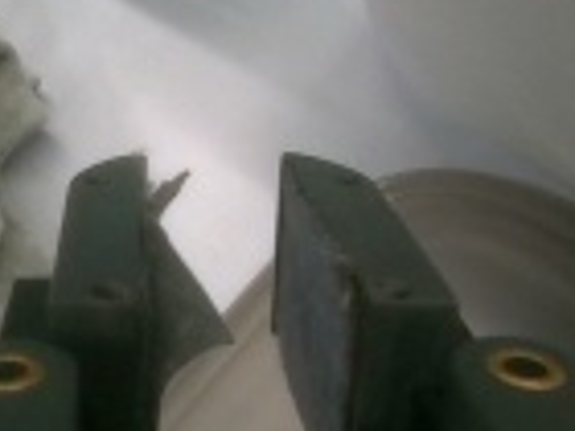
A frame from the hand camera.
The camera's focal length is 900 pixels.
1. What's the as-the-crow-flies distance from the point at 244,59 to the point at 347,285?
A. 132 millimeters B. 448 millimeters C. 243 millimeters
A
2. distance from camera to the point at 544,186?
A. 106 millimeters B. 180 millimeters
B
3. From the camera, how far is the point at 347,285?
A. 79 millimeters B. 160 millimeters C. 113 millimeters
A
